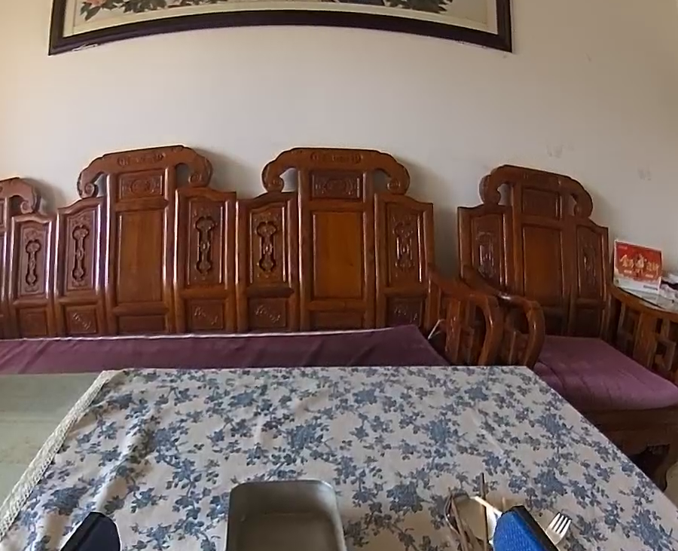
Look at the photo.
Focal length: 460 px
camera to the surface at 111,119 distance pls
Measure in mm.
roughly 1558 millimeters
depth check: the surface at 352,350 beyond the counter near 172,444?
yes
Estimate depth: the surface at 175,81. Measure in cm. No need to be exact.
roughly 157 centimeters
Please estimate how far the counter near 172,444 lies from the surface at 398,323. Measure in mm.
roughly 1111 millimeters
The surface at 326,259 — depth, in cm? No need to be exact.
roughly 163 centimeters
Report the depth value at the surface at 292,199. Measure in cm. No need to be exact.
roughly 163 centimeters
